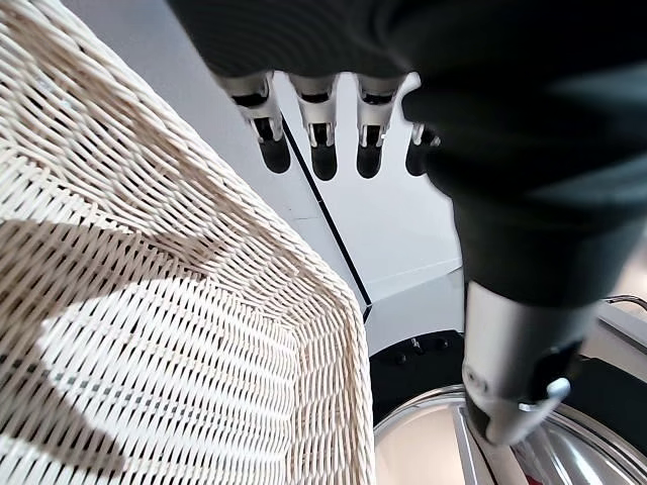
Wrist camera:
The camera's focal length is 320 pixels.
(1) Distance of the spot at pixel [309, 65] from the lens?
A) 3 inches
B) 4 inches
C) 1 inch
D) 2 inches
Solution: A)
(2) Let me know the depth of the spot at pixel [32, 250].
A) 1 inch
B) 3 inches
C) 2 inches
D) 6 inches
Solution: D)
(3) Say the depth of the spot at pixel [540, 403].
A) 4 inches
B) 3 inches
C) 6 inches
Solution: B)
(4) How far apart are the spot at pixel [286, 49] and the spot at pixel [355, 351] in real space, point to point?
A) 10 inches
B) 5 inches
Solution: A)
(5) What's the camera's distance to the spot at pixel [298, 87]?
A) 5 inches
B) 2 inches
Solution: A)
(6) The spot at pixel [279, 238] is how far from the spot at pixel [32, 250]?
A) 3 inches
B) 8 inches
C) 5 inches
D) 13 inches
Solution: C)
